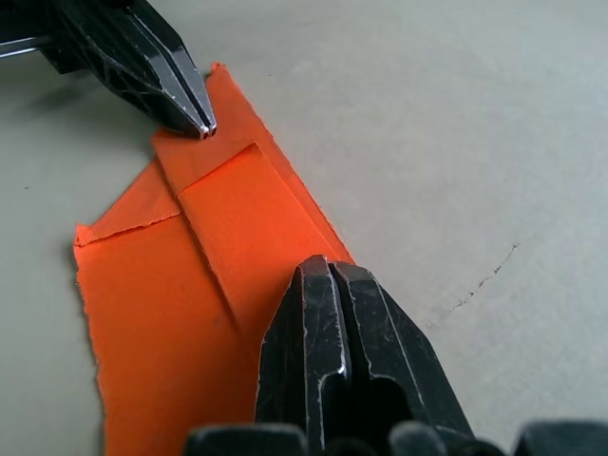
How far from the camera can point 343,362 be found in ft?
0.197

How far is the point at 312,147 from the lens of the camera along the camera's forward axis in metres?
0.134

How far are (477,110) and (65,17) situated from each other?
15.4cm

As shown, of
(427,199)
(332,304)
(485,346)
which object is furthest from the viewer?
(427,199)

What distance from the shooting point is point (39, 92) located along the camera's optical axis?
157 mm

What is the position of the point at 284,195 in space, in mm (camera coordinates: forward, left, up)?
(121, 7, 10)

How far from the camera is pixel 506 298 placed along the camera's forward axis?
0.100 m

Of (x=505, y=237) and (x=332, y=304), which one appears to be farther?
(x=505, y=237)

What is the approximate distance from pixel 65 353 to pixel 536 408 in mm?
118

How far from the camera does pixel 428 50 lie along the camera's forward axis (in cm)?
16.9

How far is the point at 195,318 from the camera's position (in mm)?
99

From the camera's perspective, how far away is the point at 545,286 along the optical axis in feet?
0.335

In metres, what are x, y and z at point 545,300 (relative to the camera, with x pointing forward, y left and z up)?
(0.100, -0.065, -0.020)

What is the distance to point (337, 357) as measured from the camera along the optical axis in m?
0.060

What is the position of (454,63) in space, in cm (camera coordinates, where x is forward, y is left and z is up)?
(16.3, -6.6, 7.2)

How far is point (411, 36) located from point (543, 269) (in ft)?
0.413

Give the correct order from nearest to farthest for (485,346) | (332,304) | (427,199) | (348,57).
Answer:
(332,304), (485,346), (427,199), (348,57)

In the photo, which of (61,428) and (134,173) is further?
(134,173)

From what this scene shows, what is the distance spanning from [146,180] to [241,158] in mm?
34

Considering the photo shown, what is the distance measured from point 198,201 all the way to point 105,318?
4.4 centimetres

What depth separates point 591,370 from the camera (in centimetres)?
8.9

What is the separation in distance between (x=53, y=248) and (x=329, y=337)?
0.323 feet

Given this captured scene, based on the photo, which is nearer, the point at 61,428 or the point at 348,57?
the point at 61,428
